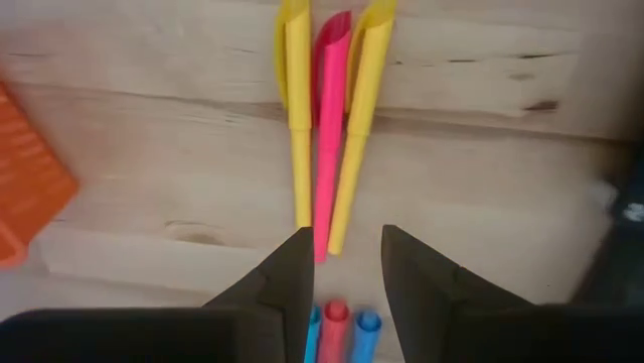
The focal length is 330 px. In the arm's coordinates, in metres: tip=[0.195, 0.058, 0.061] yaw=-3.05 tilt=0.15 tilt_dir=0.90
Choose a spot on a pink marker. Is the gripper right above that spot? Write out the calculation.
Pink marker: pixel (327, 111)
Spot straight below the gripper: (355, 160)
Offset right in the image ≈ -0.015 m
Offset up in the image ≈ 0.025 m
Image right, in the arm's axes = (cos(yaw), sin(yaw)) = (cos(-3.05), sin(-3.05)) = (-0.996, -0.091)
Image up, in the arm's axes = (-sin(yaw), cos(yaw)) = (0.091, -0.996)
Move = offset right × image right + offset up × image up = -0.015 × (-0.996, -0.091) + 0.025 × (0.091, -0.996) = (0.017, -0.024) m
Goal = tip + move = (0.195, 0.058) + (0.017, -0.024) = (0.212, 0.034) m
Length of the move = √(0.017² + (-0.024)²) = 0.029 m
Lined up (within 0.02 m)? 0.029 ≥ 0.02, so no
